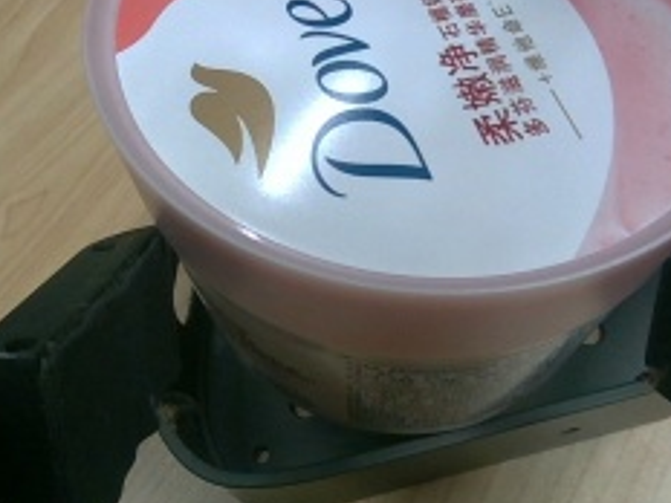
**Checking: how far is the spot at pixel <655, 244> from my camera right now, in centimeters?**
roughly 6.4 cm

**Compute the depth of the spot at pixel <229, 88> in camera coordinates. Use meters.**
roughly 0.075 m

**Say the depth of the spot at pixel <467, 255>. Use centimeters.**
roughly 6.4 cm

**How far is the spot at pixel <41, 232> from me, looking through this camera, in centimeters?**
roughly 21.1 cm

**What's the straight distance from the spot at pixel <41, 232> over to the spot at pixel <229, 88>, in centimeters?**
roughly 16.1 cm

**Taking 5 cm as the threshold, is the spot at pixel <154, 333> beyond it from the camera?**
yes

